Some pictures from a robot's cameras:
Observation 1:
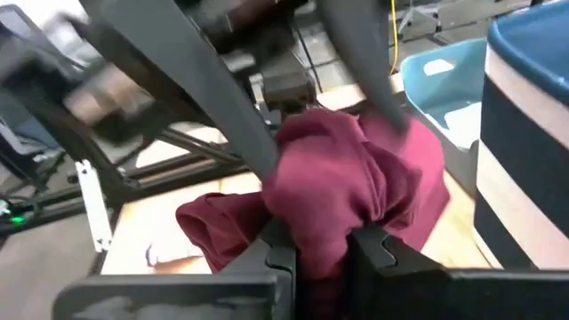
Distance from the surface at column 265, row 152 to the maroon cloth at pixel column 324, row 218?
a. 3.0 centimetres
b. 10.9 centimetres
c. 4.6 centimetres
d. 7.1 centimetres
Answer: a
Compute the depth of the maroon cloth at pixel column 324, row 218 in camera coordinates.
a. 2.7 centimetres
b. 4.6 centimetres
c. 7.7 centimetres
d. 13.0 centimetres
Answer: c
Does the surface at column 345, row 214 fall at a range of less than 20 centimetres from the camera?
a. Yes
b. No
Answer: a
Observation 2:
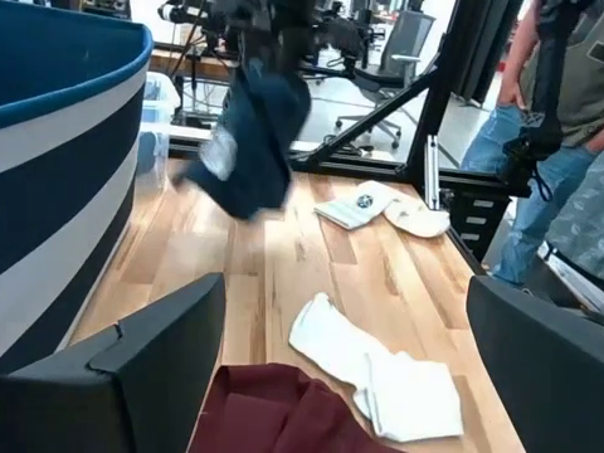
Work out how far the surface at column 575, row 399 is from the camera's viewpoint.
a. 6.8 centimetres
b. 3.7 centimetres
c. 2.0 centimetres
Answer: a
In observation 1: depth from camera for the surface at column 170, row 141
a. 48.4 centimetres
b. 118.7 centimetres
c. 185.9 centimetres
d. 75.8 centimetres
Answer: a
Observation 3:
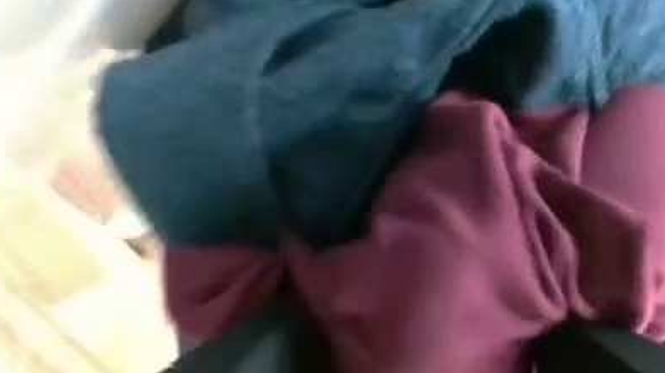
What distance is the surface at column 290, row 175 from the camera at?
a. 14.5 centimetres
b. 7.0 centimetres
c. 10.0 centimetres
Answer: c
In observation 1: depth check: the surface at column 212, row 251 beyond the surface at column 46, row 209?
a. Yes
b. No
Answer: b
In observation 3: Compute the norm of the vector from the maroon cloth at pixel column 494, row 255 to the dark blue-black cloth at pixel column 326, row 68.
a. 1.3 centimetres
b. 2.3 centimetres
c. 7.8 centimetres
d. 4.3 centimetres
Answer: d
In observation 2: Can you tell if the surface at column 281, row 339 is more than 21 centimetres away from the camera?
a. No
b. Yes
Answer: b
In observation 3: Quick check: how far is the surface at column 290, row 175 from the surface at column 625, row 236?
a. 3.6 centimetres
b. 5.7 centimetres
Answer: b
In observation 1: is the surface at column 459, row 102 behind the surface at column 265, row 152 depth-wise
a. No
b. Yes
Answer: b
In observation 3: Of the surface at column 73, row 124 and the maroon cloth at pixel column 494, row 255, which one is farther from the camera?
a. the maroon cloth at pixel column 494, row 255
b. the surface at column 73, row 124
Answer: b
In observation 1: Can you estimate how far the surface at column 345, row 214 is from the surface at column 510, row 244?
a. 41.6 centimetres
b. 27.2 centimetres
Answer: b
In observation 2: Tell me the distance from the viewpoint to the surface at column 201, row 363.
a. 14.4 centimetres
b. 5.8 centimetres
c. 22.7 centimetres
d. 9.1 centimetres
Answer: d
